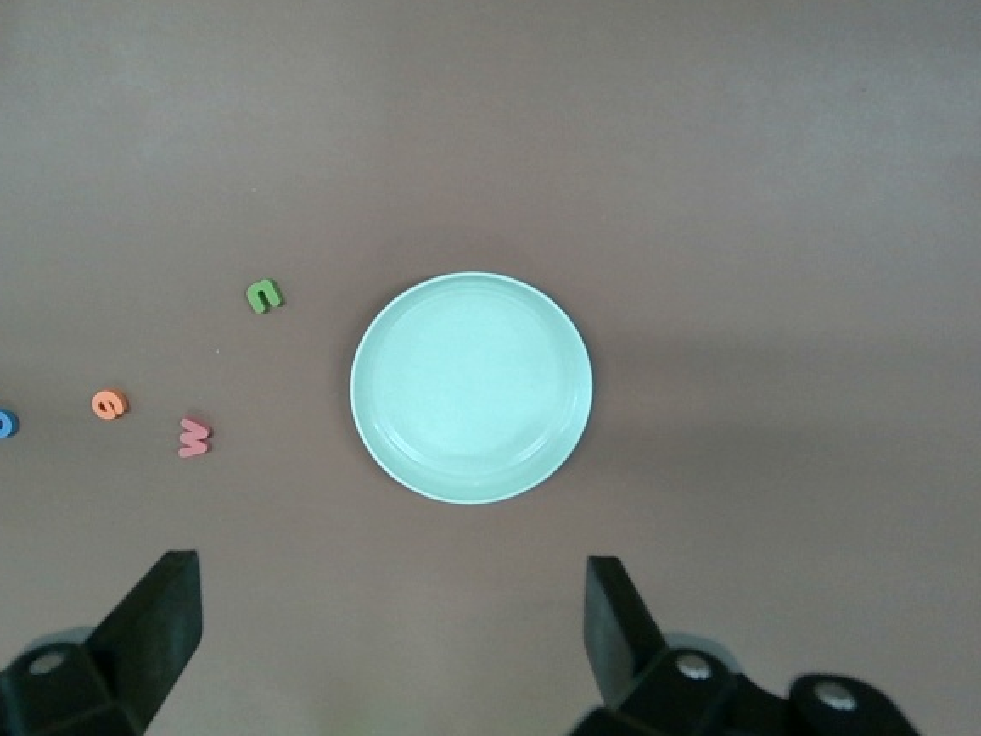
Is the smooth round mint-green plate near (472, 389) inside 60cm of the manipulator's finger tips?
Options: Yes | No

Yes

